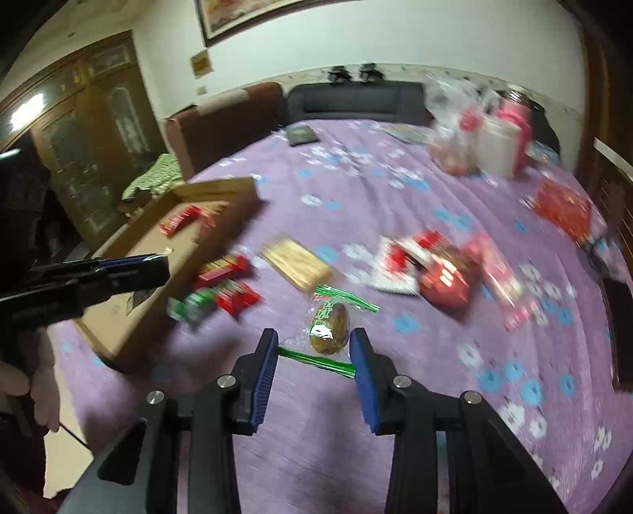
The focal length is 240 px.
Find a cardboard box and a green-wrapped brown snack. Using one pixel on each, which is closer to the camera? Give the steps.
Cardboard box: at (126, 345), depth ~ 16.8 cm
Green-wrapped brown snack: at (328, 332), depth ~ 11.8 cm
Depths: 11.8 < 16.8
Closer to the camera: green-wrapped brown snack
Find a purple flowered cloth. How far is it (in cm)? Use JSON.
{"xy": [339, 191], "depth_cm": 33.5}
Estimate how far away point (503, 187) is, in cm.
30.0
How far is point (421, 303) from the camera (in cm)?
19.4
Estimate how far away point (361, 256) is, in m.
0.24
